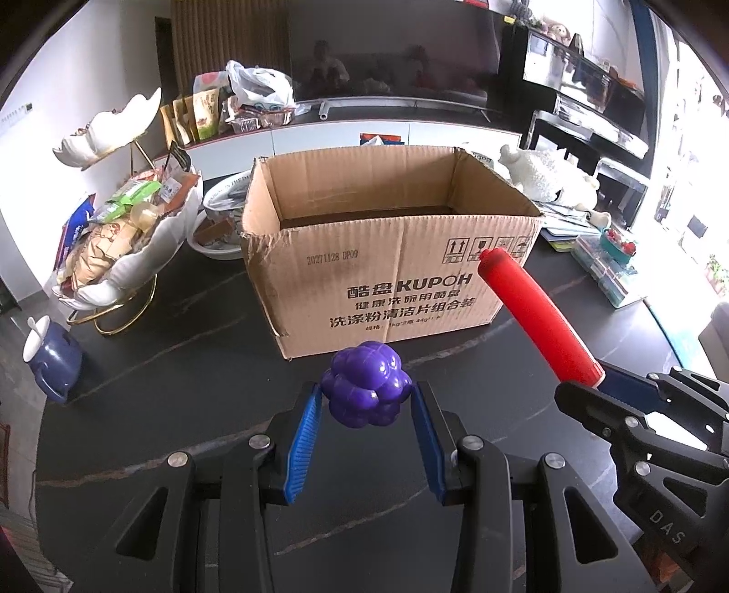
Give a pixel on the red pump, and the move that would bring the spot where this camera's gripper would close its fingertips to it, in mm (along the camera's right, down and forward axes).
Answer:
(538,315), offset (93, -36, -1)

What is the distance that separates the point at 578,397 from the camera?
10.4cm

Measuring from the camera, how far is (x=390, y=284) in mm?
212

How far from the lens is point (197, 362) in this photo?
0.880 ft

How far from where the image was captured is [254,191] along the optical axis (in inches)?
7.94

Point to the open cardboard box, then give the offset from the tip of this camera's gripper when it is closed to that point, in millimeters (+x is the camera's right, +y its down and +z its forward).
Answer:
(387,256), offset (16, -76, 57)

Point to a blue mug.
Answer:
[53,361]

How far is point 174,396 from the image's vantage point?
24.1cm

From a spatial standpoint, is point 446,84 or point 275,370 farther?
point 446,84

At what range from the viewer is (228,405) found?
0.241 metres

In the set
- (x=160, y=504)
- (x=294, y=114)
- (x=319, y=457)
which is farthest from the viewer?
(x=294, y=114)

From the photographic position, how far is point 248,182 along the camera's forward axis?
0.426 m

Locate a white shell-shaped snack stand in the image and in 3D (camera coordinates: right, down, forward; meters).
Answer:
[132,237], at (-0.284, -0.096, 0.246)

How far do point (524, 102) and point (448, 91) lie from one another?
1.457 ft

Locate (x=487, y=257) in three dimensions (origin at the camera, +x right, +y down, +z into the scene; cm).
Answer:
(7.3, -3.6, 15.4)

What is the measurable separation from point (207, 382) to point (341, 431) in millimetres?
149

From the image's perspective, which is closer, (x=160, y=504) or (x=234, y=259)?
(x=160, y=504)

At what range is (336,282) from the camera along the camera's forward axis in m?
0.198

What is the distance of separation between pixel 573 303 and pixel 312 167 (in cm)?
38.8

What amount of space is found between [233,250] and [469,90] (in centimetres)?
168.0

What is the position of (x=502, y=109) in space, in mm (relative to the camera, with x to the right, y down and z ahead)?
(832, -1257, 1210)
